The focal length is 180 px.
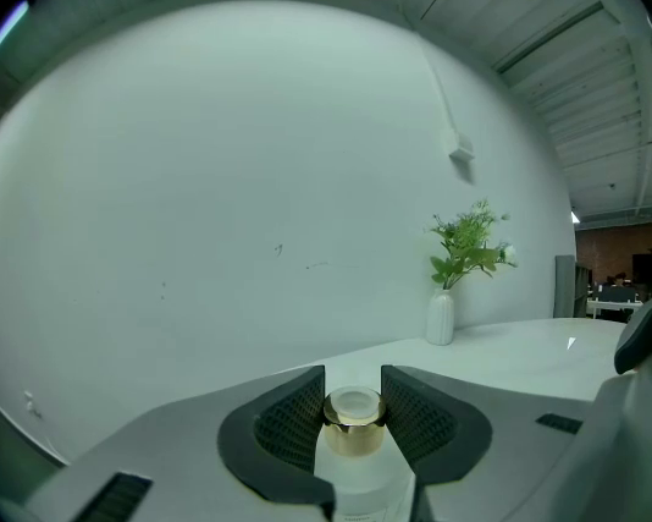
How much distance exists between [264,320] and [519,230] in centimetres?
103.4

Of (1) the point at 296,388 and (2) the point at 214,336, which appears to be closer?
(1) the point at 296,388

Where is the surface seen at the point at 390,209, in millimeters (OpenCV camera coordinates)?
(154, -128, 428)

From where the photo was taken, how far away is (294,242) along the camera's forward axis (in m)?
0.380

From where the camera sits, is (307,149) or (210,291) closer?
(210,291)

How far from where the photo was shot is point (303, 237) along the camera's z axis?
0.384m

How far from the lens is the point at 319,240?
1.276ft

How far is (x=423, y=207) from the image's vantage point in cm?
44.9

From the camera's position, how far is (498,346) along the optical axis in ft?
0.935

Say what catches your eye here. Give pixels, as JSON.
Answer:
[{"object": "small bottle", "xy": [354, 487]}]

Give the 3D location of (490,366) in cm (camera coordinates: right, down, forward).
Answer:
(29.5, 18.9, 22.4)

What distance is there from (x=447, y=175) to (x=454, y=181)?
1.35 inches

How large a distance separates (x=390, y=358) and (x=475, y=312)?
15.34 inches

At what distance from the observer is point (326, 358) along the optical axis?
35.4 cm

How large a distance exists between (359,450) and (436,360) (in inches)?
12.10

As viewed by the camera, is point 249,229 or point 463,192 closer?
point 249,229

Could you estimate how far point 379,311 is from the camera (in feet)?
1.315

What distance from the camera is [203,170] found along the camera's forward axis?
14.14 inches
